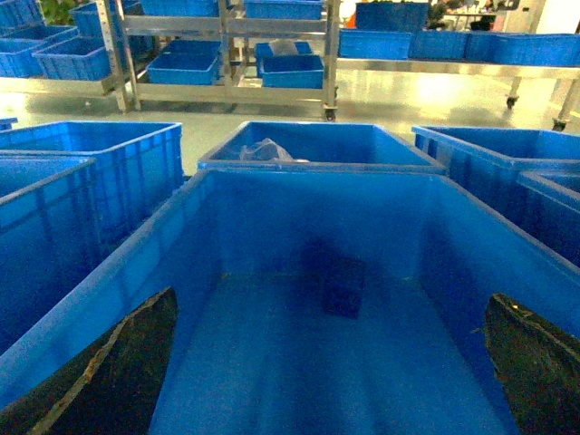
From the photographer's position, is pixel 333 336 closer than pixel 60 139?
Yes

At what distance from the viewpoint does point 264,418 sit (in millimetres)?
327

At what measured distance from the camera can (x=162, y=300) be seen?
0.095 m

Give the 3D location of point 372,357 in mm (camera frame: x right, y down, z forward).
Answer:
(81, 141, 393)

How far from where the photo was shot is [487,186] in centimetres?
57.9

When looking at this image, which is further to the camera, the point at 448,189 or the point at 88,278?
the point at 448,189

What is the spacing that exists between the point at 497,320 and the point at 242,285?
435 mm

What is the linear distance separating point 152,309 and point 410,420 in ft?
1.022

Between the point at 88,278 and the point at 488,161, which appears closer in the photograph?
the point at 88,278

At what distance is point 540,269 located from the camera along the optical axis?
27.2 centimetres

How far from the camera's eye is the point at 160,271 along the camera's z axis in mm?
305

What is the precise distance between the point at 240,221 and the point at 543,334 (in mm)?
450

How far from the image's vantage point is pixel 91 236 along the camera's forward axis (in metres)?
0.518

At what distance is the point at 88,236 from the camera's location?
20.19 inches

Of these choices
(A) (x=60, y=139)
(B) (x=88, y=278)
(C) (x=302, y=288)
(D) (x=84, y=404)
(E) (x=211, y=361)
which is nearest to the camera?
(D) (x=84, y=404)

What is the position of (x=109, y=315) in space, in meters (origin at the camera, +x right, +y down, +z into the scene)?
(-0.116, 0.055, 0.225)

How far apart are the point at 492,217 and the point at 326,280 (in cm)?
19.4

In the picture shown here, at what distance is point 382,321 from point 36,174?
0.529 meters

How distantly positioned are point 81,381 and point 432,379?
0.368m

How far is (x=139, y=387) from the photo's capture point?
0.081 m

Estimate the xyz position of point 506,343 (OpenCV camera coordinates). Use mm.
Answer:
(52, 29, 91)

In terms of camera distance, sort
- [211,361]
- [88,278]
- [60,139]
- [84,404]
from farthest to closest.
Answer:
[60,139]
[211,361]
[88,278]
[84,404]

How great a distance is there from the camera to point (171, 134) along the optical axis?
873mm
